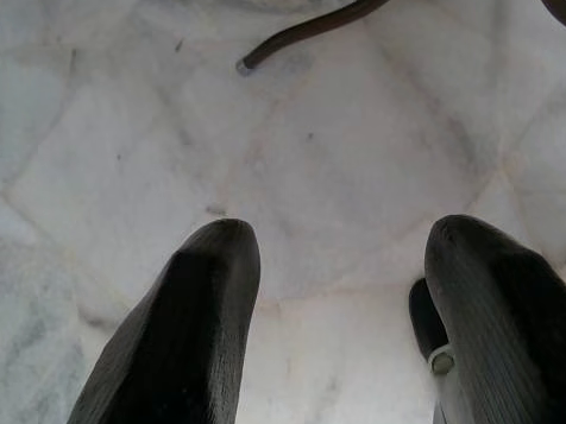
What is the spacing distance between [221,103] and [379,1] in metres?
0.318

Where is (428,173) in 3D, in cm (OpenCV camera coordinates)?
(20.8, -5.4, 68.1)

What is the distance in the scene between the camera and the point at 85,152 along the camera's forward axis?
84.6cm

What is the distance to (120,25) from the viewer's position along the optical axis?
86.0cm

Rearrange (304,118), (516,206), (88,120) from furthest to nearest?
(88,120)
(304,118)
(516,206)

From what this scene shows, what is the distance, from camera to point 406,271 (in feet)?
2.204

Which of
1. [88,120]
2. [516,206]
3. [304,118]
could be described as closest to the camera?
[516,206]

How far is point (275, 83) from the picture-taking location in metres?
0.760

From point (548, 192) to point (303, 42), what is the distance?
42.7 cm

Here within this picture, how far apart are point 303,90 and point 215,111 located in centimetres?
14.8

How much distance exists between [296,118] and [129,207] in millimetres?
312

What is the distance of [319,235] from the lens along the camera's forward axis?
70.9 cm

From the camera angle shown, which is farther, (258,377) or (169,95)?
(169,95)

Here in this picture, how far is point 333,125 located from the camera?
72.5 centimetres

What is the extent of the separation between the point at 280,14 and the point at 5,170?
561 mm

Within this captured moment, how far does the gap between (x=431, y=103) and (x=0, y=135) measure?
757 mm

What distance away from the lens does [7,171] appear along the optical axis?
34.81 inches

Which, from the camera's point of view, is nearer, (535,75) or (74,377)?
(535,75)

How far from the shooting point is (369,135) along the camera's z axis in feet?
2.326

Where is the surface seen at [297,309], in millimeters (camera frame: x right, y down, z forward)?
(22, 142, 705)

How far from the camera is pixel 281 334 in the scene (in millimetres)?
707

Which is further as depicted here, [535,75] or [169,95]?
[169,95]

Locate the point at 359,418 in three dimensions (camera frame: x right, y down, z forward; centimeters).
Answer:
(10.6, 28.6, 66.6)
